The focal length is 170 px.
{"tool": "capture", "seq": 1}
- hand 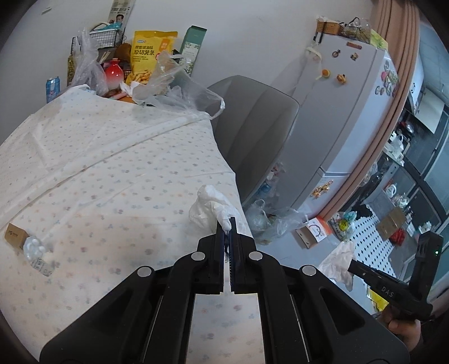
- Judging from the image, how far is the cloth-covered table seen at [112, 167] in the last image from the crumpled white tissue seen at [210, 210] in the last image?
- Roughly 227 millimetres in a straight line.
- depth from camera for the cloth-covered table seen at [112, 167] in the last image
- About 260 millimetres.
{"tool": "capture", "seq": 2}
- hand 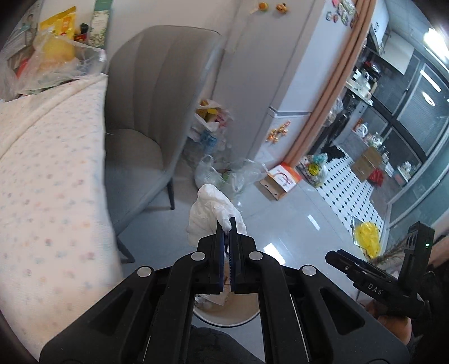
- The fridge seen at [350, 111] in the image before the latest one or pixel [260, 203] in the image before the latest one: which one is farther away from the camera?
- My answer is pixel [260, 203] in the image before the latest one.
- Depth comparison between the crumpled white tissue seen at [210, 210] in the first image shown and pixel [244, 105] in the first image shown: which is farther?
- Pixel [244, 105] in the first image shown is deeper.
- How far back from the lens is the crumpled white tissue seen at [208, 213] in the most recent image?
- I'd say 143 millimetres.
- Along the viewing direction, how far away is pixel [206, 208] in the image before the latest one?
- The camera is 144 millimetres from pixel [206, 208] in the image before the latest one.
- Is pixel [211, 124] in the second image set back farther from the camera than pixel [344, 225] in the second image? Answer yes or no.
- no
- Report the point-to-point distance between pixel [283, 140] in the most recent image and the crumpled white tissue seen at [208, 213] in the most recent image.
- Just about 1046 millimetres.
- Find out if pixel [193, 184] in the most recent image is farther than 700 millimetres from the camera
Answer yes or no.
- yes
